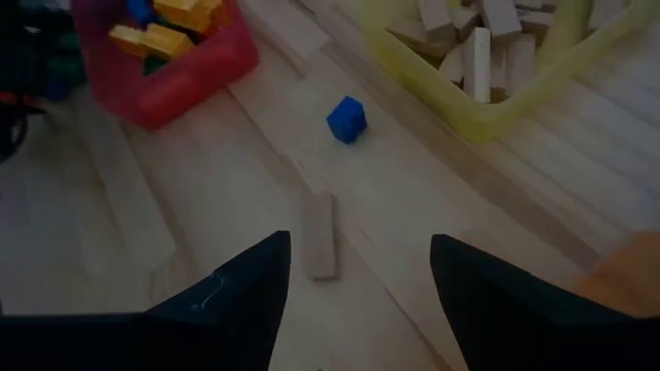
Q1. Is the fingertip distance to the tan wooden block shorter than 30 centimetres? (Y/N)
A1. Y

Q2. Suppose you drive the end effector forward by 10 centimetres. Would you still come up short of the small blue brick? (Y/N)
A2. Y

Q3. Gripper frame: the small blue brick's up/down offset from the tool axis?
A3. up by 0.7 centimetres

